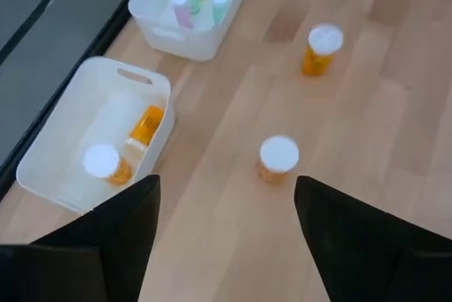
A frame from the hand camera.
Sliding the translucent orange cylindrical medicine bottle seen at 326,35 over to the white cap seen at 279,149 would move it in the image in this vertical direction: down.
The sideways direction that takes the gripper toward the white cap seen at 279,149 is right.
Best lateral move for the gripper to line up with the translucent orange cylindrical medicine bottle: right.
